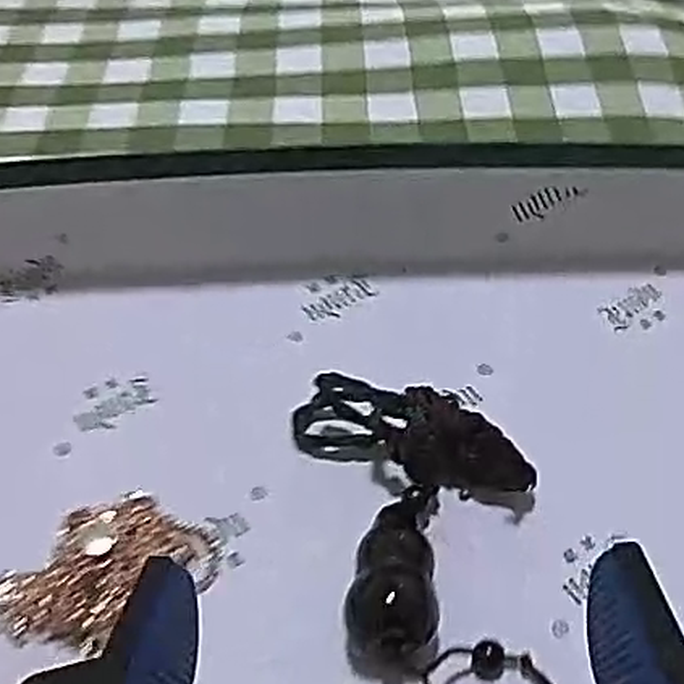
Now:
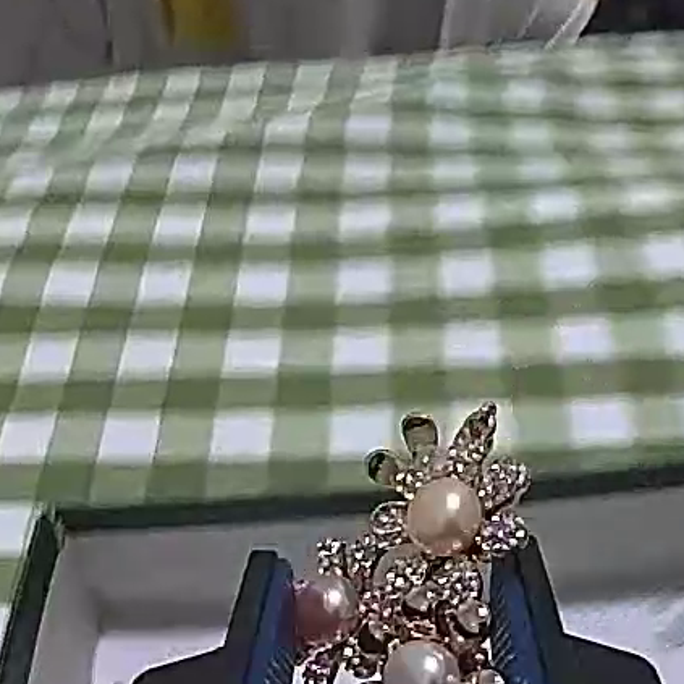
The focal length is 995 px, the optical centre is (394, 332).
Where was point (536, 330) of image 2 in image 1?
[259, 101]
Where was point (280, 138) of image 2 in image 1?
out of view
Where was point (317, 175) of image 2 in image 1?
[110, 1]
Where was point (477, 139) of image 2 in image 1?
out of view
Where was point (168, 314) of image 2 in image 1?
out of view
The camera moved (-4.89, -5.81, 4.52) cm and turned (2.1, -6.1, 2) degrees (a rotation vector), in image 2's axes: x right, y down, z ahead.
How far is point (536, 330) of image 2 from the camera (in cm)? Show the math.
Match in image 1: (259, 101)
Lens distortion: small
With the camera's turn undone = (259, 101) rotated by (-2.1, 6.1, -2) degrees = (359, 144)
Shift in y = 144 - 330 = -186 px
Pixels from centre = 144 - 332 = -188 px
Depth = (focal length · move down - pixels from centre · move ahead) / shift = (995 · (-5.81) - (-188) · 4.52) / (-186) = (-5780.95 - (-849.76)) / (-186) = -4931.19 / (-186) = 26.5 cm
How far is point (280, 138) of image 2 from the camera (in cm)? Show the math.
Match in image 1: out of view, so can't triangulate
Estimated depth ≈ 34.0 cm
